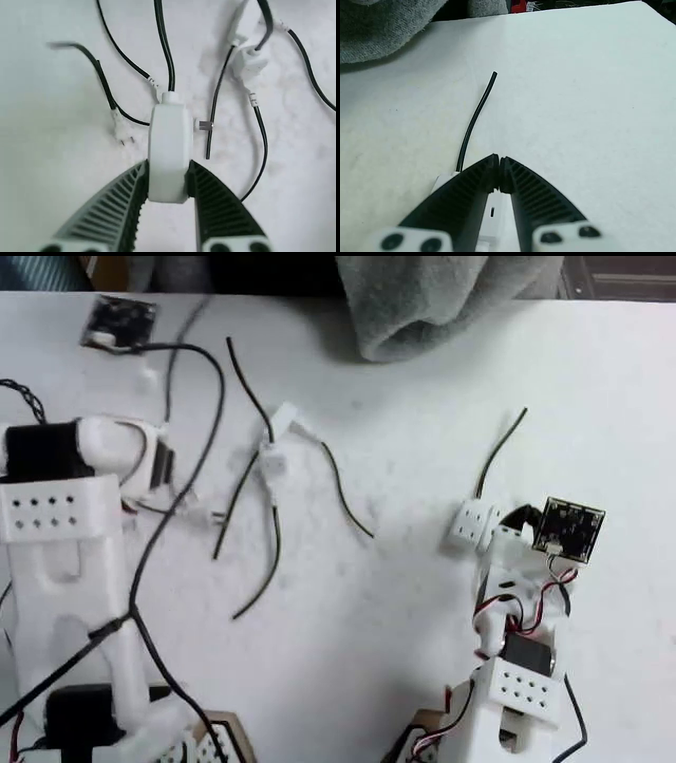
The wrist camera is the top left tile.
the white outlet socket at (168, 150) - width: 0.9 in
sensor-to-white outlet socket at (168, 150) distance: 4.8 in
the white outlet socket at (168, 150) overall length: 2.4 in
